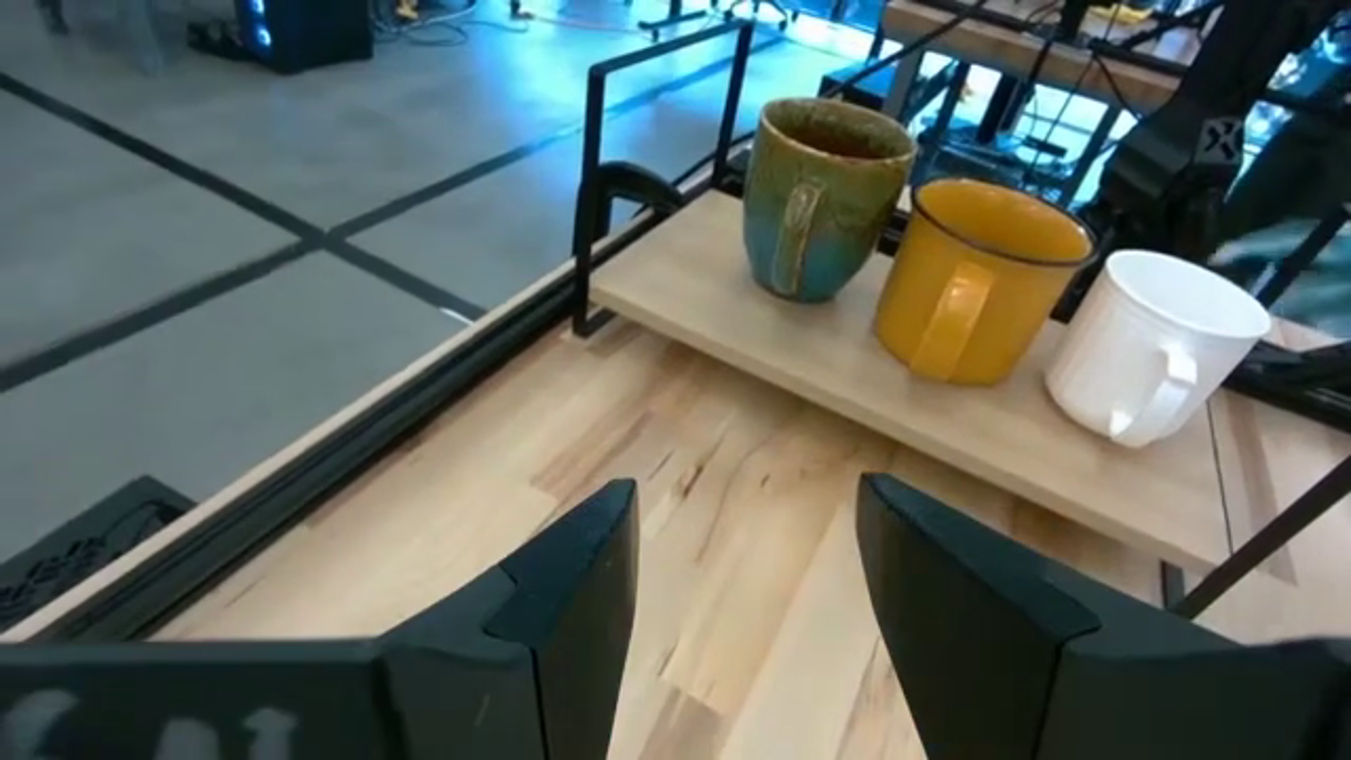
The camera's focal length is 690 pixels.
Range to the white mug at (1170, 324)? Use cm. The camera is 34.8 cm from the white mug at (1170, 324).
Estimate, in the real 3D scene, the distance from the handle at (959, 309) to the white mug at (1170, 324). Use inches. About 4.0 in apart.
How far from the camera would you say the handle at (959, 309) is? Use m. I'd estimate 0.378 m.
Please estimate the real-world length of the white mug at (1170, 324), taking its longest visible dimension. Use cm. Roughly 11.6 cm.
